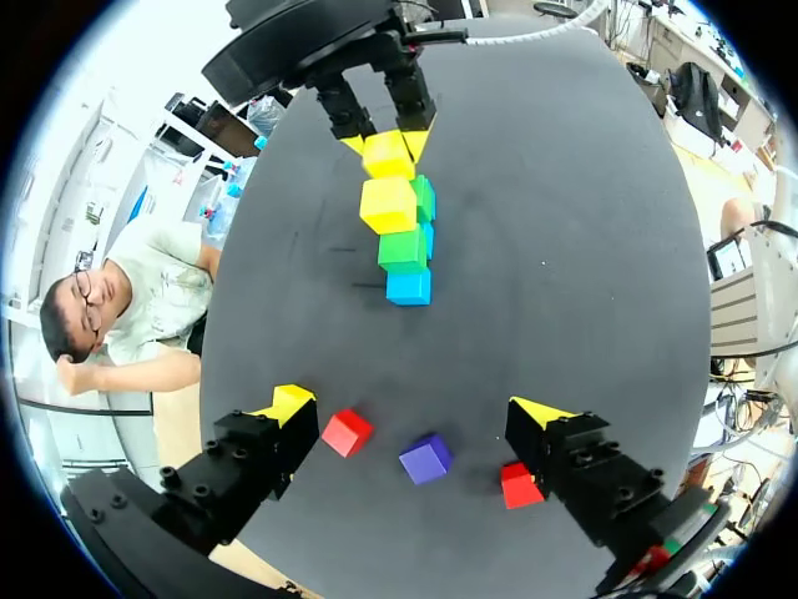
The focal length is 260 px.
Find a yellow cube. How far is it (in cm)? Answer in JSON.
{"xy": [387, 199], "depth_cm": 16.0}
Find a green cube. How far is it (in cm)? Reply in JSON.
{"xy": [403, 250], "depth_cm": 18.1}
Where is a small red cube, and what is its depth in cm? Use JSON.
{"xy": [347, 431], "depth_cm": 20.2}
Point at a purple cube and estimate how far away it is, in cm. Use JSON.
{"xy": [428, 458], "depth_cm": 17.7}
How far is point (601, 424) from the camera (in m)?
0.061
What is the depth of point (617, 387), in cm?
16.4
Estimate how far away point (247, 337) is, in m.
0.295
